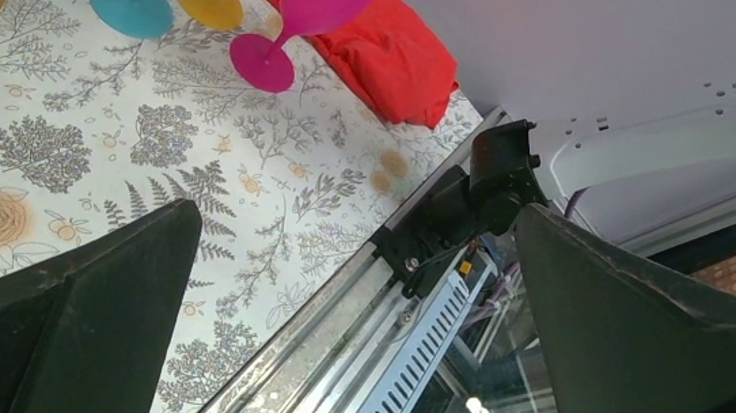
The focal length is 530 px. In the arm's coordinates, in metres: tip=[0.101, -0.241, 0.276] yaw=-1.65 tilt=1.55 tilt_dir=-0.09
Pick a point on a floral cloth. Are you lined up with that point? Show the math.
Floral cloth: at (91, 125)
Where the gripper would land if lowered vertically: (86, 401)
Error right in the image ≈ -0.055 m
Error up in the image ≈ 0.189 m
Image right, in the arm's axes = (cos(yaw), sin(yaw)) = (cos(-1.65), sin(-1.65)) = (-0.079, -0.997)
Image up, in the arm's axes = (-sin(yaw), cos(yaw)) = (0.997, -0.079)
Move = error right × image right + error up × image up = -0.055 × (-0.079, -0.997) + 0.189 × (0.997, -0.079) = (0.193, 0.040) m
Goal = tip + move = (0.101, -0.241) + (0.193, 0.040) = (0.294, -0.201) m
Distance to move = √(0.193² + 0.040²) = 0.197 m
Lined up (within 0.02 m)? 0.197 ≥ 0.02, so no
